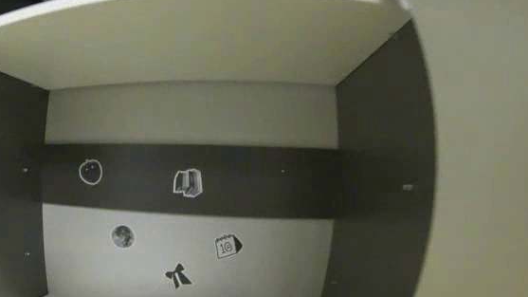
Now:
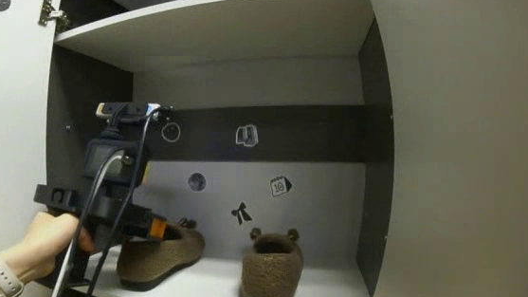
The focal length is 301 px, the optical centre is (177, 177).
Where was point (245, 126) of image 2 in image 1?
[187, 171]
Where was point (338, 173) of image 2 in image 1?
[301, 231]
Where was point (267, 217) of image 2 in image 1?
[210, 282]
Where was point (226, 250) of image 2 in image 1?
out of view
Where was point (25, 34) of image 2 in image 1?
out of view
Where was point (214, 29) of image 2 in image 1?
[159, 37]
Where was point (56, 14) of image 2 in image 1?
out of view
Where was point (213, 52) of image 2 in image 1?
[153, 69]
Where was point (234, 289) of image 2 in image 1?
out of view
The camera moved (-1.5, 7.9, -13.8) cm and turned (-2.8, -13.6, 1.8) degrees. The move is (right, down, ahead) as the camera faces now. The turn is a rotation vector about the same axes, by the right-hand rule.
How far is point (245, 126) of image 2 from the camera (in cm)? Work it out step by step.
In image 1: (187, 171)
Lens distortion: too large to triangulate
Depth by eye: about 58.7 cm
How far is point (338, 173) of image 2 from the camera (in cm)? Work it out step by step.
In image 1: (301, 231)
Lens distortion: too large to triangulate
Depth by eye: about 51.7 cm
